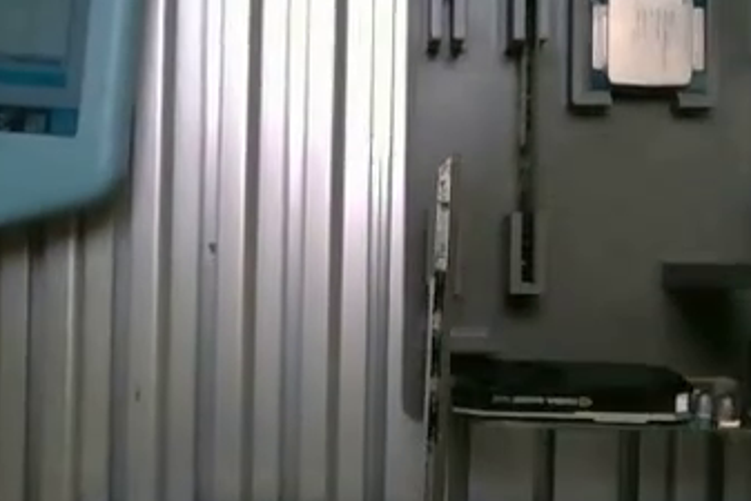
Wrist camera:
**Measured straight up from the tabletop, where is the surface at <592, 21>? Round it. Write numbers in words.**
two centimetres

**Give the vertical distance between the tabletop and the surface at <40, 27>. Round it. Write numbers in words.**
three centimetres

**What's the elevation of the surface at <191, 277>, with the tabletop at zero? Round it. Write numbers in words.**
zero centimetres

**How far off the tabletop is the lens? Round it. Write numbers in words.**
forty-one centimetres

